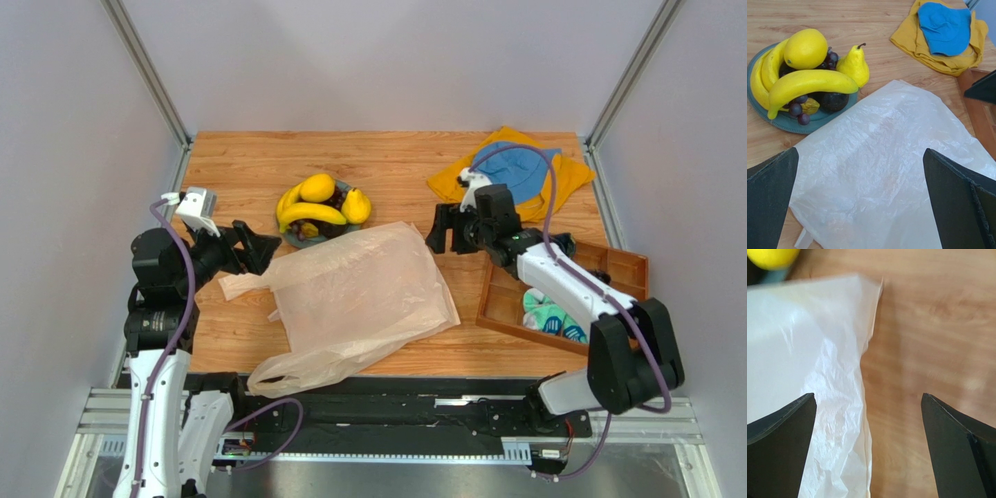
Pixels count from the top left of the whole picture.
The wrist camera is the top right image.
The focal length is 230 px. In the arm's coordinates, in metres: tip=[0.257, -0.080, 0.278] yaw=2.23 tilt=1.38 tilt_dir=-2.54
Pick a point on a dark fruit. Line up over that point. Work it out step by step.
Dark fruit: pixel (833, 101)
Where the gripper would land: (812, 210)
Error right in the picture ~ 0.009 m
Error up in the picture ~ 0.184 m
Picture right, in the arm's axes = (cos(yaw), sin(yaw)) = (cos(2.23), sin(2.23)) = (-0.612, 0.790)
Picture up, in the arm's axes = (-sin(yaw), cos(yaw)) = (-0.790, -0.612)
Move = error right * picture right + error up * picture up = 0.009 * (-0.612, 0.790) + 0.184 * (-0.790, -0.612) = (-0.151, -0.105) m
New position = tip + move = (0.257, -0.080) + (-0.151, -0.105) = (0.106, -0.185) m
Distance to move = sqrt((-0.151)**2 + (-0.105)**2) = 0.184 m
Already lined up (within 0.02 m)? 0.184 >= 0.02, so no
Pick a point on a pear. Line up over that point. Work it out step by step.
Pear: pixel (855, 65)
Where the gripper would land: (812, 210)
Error right in the picture ~ 0.041 m
Error up in the picture ~ 0.253 m
Picture right, in the arm's axes = (cos(yaw), sin(yaw)) = (cos(2.23), sin(2.23)) = (-0.612, 0.790)
Picture up, in the arm's axes = (-sin(yaw), cos(yaw)) = (-0.790, -0.612)
Move = error right * picture right + error up * picture up = 0.041 * (-0.612, 0.790) + 0.253 * (-0.790, -0.612) = (-0.225, -0.122) m
New position = tip + move = (0.257, -0.080) + (-0.225, -0.122) = (0.032, -0.202) m
Distance to move = sqrt((-0.225)**2 + (-0.122)**2) = 0.256 m
Already lined up (within 0.02 m)? 0.256 >= 0.02, so no
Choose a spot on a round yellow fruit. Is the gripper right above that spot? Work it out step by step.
Round yellow fruit: pixel (805, 47)
Where the gripper would land: (812, 210)
Error right in the picture ~ -0.056 m
Error up in the picture ~ 0.237 m
Picture right, in the arm's axes = (cos(yaw), sin(yaw)) = (cos(2.23), sin(2.23)) = (-0.612, 0.790)
Picture up, in the arm's axes = (-sin(yaw), cos(yaw)) = (-0.790, -0.612)
Move = error right * picture right + error up * picture up = -0.056 * (-0.612, 0.790) + 0.237 * (-0.790, -0.612) = (-0.153, -0.189) m
New position = tip + move = (0.257, -0.080) + (-0.153, -0.189) = (0.104, -0.269) m
Distance to move = sqrt((-0.153)**2 + (-0.189)**2) = 0.243 m
Lined up (within 0.02 m)? 0.243 >= 0.02, so no
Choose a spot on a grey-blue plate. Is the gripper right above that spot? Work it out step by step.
Grey-blue plate: pixel (754, 101)
Where the gripper would land: (812, 210)
Error right in the picture ~ -0.128 m
Error up in the picture ~ 0.174 m
Picture right, in the arm's axes = (cos(yaw), sin(yaw)) = (cos(2.23), sin(2.23)) = (-0.612, 0.790)
Picture up, in the arm's axes = (-sin(yaw), cos(yaw)) = (-0.790, -0.612)
Move = error right * picture right + error up * picture up = -0.128 * (-0.612, 0.790) + 0.174 * (-0.790, -0.612) = (-0.059, -0.208) m
New position = tip + move = (0.257, -0.080) + (-0.059, -0.208) = (0.198, -0.288) m
Distance to move = sqrt((-0.059)**2 + (-0.208)**2) = 0.216 m
Lined up (within 0.02 m)? 0.216 >= 0.02, so no
